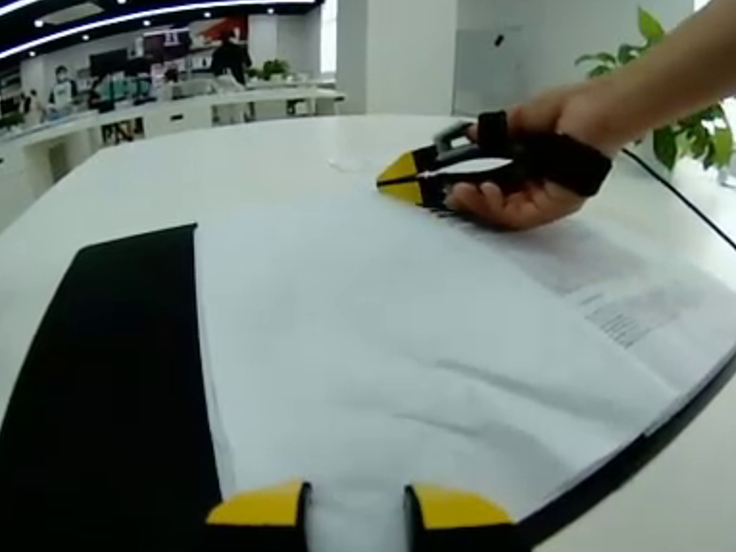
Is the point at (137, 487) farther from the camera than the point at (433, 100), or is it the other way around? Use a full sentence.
Of the pair the point at (137, 487) and the point at (433, 100), the one farther out is the point at (433, 100).
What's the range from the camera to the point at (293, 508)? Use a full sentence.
In this image, the depth of the point at (293, 508) is roughly 3.5 inches.
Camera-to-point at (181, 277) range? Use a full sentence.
The point at (181, 277) appears at a camera distance of 9.6 inches.
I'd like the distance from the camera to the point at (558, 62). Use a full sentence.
The depth at the point at (558, 62) is 98.9 inches.
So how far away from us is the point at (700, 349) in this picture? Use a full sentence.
From the viewpoint of this photo, the point at (700, 349) is 6.6 inches away.
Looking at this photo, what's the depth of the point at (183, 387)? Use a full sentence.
The picture puts the point at (183, 387) at a depth of 6.2 inches.
